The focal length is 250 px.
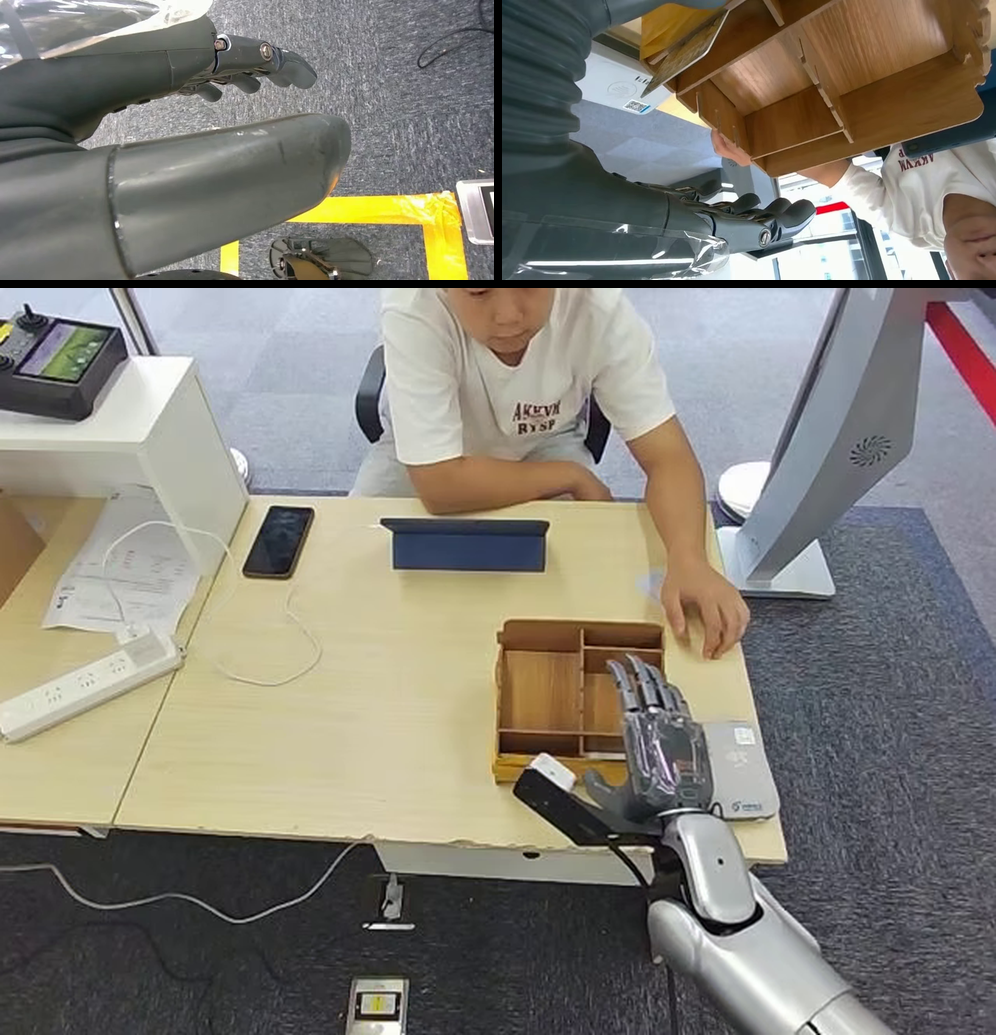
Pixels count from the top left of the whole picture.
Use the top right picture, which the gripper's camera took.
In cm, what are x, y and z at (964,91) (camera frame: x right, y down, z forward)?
(17.3, -4.1, 19.8)

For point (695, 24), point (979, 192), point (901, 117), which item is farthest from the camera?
point (979, 192)

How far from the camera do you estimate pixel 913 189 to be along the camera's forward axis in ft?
2.183

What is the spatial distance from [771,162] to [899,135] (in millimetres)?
128

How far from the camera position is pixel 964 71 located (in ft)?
0.663

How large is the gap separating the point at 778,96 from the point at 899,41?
117 mm

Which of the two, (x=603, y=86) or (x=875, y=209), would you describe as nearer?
(x=603, y=86)

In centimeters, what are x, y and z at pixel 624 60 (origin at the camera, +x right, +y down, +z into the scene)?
(-12.3, -8.2, 24.6)

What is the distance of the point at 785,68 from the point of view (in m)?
0.238

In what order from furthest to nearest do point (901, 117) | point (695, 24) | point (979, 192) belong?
point (979, 192), point (901, 117), point (695, 24)

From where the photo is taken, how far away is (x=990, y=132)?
32.4cm

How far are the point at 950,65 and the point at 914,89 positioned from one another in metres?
0.032

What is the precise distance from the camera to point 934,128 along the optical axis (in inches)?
8.03

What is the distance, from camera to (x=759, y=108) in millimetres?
279

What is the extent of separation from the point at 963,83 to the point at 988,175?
0.571m

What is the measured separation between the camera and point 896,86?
228 millimetres

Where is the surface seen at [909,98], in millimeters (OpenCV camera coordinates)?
(143, -39, 220)

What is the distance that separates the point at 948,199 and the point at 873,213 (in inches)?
7.00

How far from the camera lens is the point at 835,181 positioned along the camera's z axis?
0.691 metres

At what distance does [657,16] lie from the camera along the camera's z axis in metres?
0.193

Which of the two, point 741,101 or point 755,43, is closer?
point 755,43

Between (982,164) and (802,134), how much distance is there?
629 millimetres

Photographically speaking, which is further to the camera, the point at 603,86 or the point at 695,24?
the point at 603,86
